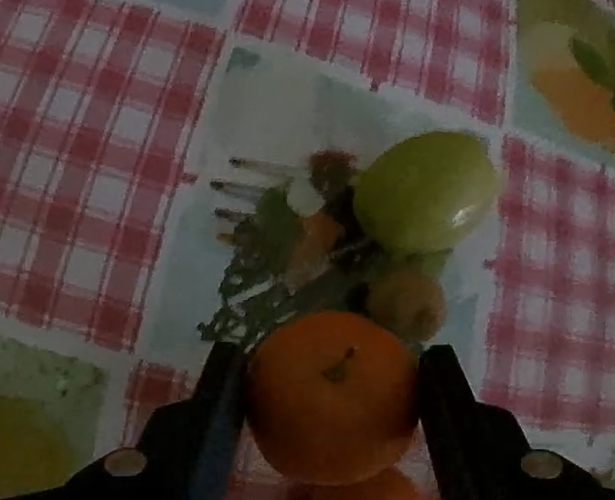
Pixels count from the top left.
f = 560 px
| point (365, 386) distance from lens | 11.0 centimetres |
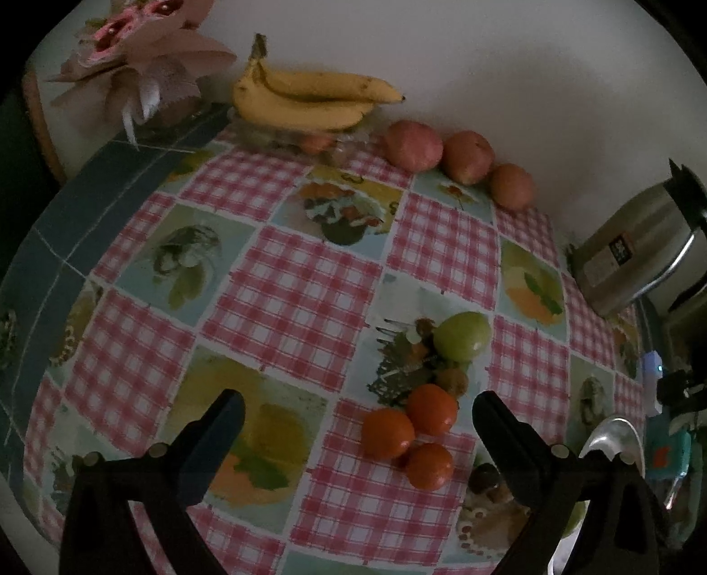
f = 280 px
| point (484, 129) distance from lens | 32.7 centimetres |
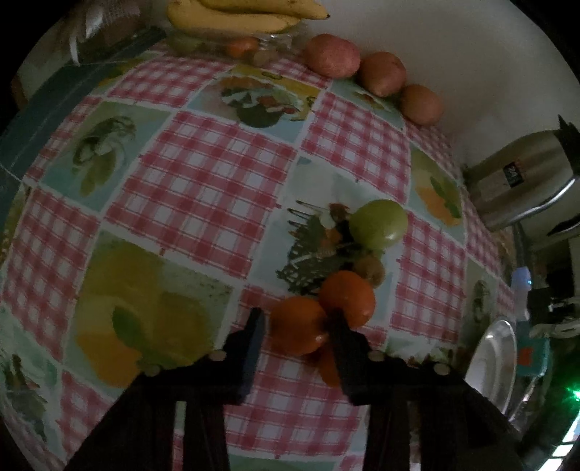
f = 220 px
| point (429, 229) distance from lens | 21.4 centimetres |
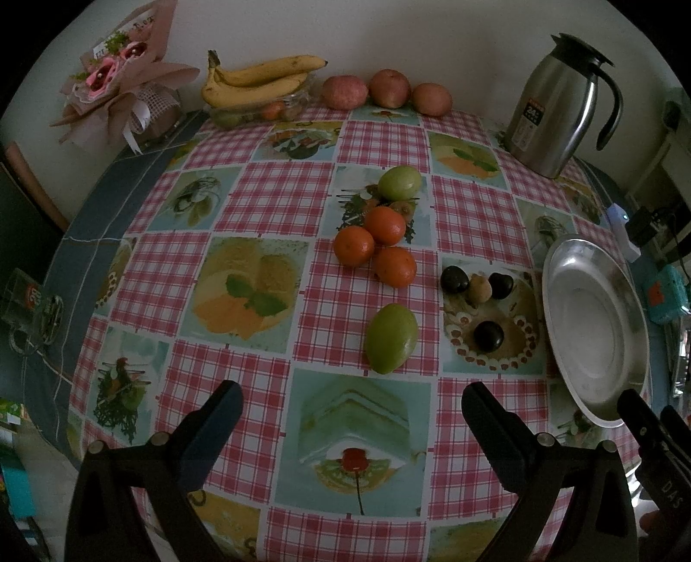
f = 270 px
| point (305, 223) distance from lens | 26.9 centimetres |
